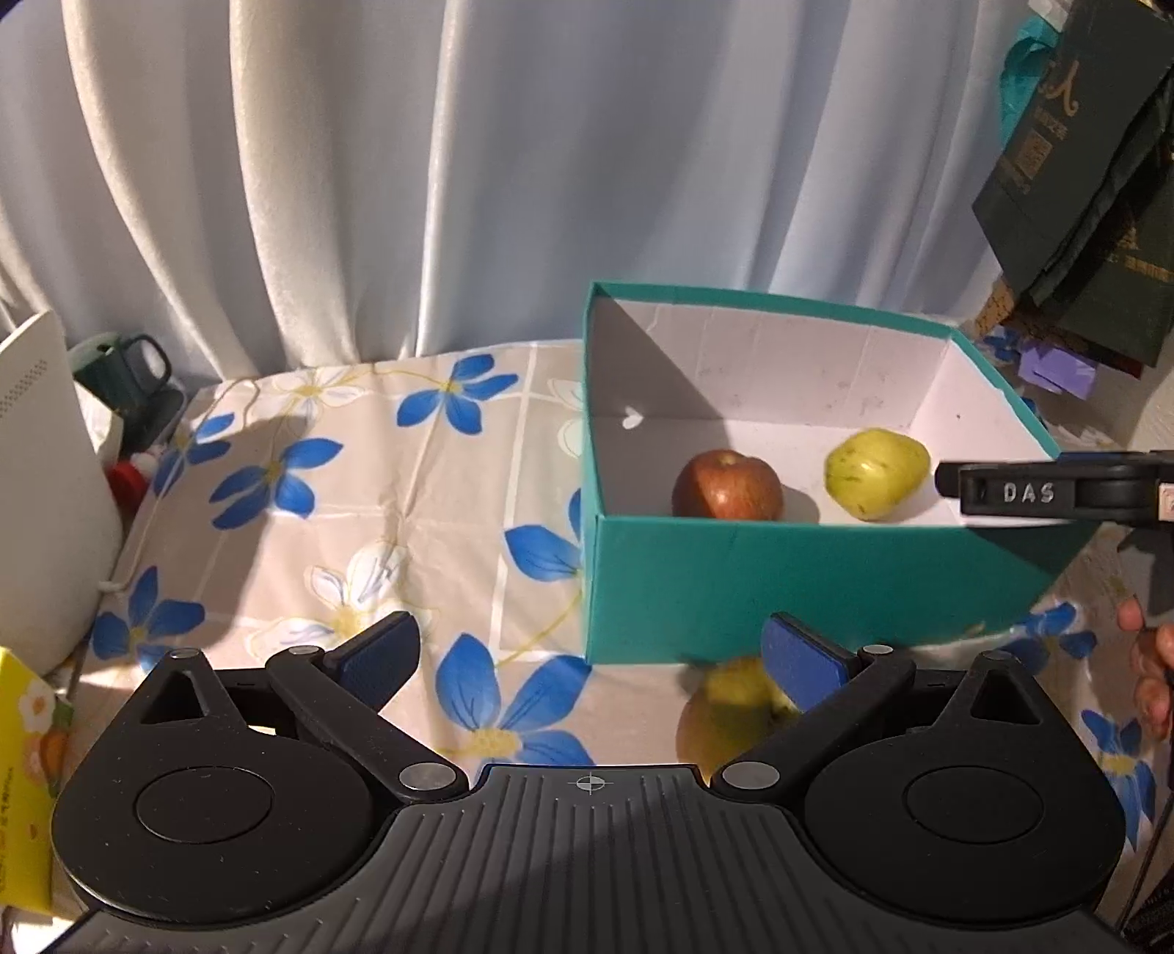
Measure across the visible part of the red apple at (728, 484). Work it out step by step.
Physical size ≈ 5.9 cm
Endpoints: (676, 481), (781, 487)
Size in pixels = √((781 − 676)² + (487 − 481)²) = 105 px
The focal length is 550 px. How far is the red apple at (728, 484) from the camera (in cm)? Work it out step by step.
Depth = focal length × physical size ÷ size in pixels = 550 × 5.9 ÷ 105 = 30.9 cm
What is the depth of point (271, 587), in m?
0.282
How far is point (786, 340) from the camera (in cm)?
36.1
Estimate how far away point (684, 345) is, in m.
0.365
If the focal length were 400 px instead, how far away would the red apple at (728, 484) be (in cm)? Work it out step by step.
Depth = focal length × physical size ÷ size in pixels = 400 × 5.9 ÷ 105 = 22.5 cm
